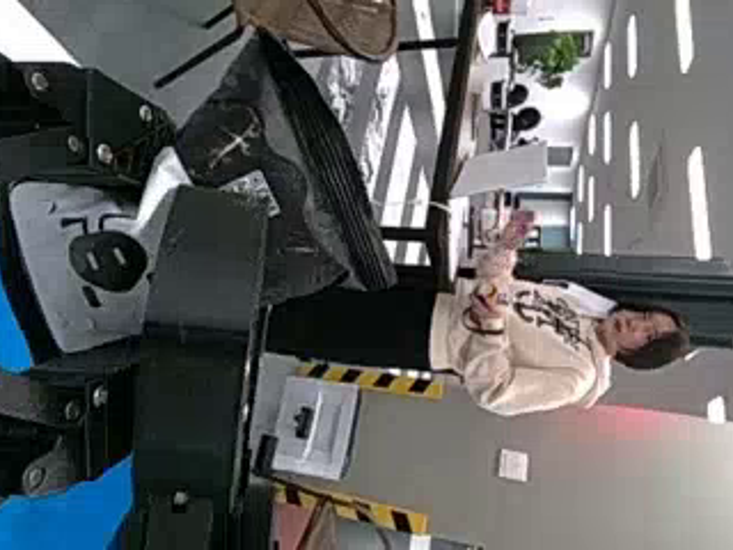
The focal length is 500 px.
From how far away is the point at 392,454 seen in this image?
2342 millimetres

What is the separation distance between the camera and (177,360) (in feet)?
0.418

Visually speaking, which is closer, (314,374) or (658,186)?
(314,374)

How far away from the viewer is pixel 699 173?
4.548 meters

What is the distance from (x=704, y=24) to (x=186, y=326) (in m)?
6.386

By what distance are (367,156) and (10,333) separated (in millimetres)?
3380

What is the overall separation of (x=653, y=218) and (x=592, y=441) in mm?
4906

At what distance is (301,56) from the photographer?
233.4cm

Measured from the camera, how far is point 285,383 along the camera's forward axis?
2631mm

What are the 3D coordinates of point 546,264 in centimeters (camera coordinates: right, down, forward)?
(67.8, -3.9, 186.3)

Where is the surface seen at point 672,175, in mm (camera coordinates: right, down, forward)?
(3428, -1119, 5490)

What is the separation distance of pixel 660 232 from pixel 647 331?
5.156 meters

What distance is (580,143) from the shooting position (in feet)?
32.541

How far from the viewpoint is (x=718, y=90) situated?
4.404 m

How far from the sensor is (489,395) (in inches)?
54.06

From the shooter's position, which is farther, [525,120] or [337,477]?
[525,120]

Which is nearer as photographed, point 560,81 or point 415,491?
point 415,491

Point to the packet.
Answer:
[273, 173]
